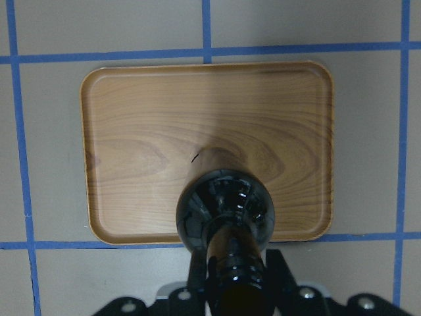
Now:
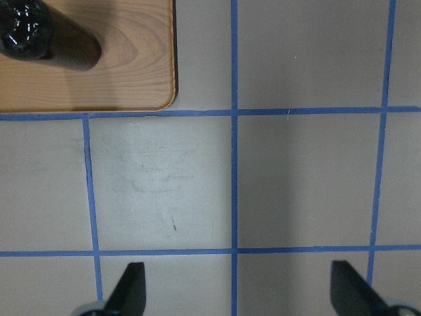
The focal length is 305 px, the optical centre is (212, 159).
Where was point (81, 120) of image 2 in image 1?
hidden
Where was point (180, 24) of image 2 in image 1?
[337, 133]
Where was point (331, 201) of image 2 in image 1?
out of view
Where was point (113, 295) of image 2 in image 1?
on the gripper
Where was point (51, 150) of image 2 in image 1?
[171, 283]
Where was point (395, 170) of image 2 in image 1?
out of view
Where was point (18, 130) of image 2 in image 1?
[131, 260]
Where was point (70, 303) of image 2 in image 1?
out of view
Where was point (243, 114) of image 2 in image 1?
[408, 237]
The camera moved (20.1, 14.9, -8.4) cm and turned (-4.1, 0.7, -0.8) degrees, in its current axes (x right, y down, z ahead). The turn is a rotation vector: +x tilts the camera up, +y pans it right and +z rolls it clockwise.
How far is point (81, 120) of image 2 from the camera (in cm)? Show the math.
In image 1: hidden, so can't triangulate
Estimated depth ≈ 49.1 cm
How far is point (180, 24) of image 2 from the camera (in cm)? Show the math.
In image 1: (337, 133)
Lens distortion: small
With the camera's turn undone = (337, 133) rotated by (4.1, -0.7, 0.8) degrees = (334, 113)
Disparity in x = 334 - 180 = 154 px
Pixels from centre = 334 - 212 = 122 px
Depth = (focal length × move right - pixels from centre × move ahead) / disparity = (305 × 20.1 - 122 × (-8.4)) / 154 = (6130.5 - (-1024.8)) / 154 = 7155.3 / 154 = 46.5 cm
